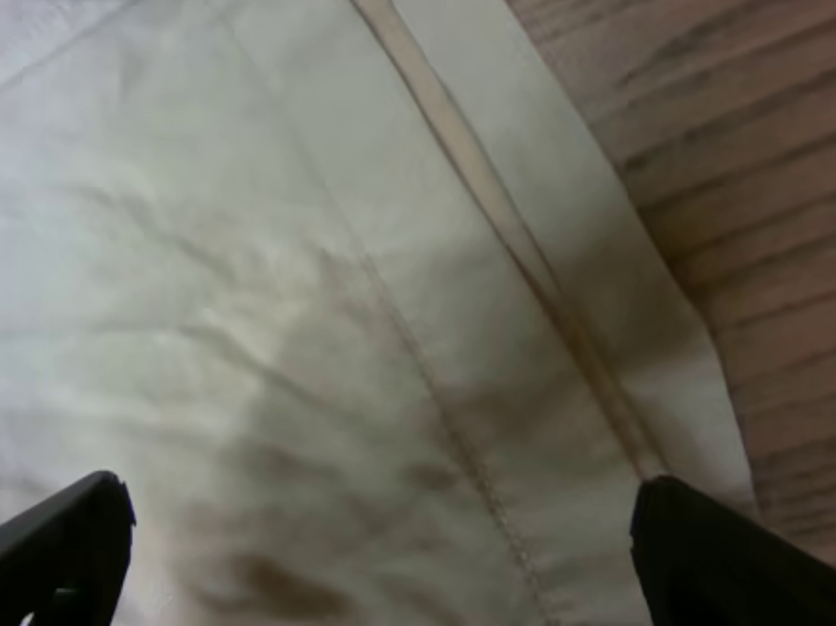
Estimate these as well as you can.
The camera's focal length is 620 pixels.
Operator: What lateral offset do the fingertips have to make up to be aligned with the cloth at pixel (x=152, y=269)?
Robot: 6 centimeters to the left
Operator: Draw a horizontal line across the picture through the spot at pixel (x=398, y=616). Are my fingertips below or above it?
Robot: above
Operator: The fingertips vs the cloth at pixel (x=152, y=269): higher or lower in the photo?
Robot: lower
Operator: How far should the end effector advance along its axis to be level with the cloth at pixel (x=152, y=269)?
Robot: 8 centimeters
